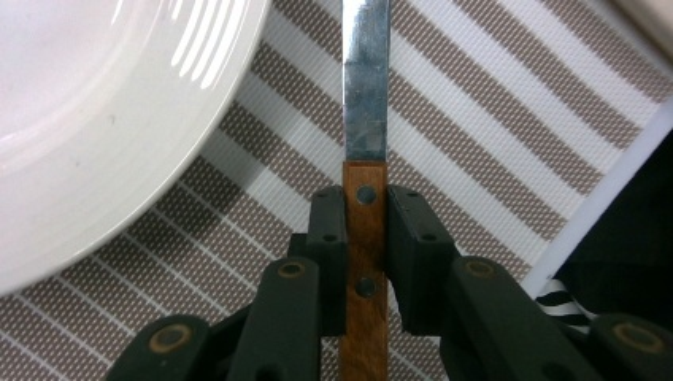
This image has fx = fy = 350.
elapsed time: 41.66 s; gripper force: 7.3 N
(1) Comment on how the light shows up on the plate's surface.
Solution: Bright streaks of reflected light show on the plate's glossy surface.
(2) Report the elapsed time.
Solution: 41.66 s
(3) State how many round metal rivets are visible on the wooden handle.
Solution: Two rivets
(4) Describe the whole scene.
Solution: A black two-fingered gripper holds a utensil by its wooden handle, with a flat metal part extending away from it. Below is a brown and white striped woven mat, with part of a glossy white plate at the left. A dark area lies beyond the mat's pale edge at the right.
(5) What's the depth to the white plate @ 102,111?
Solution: 10.9 cm
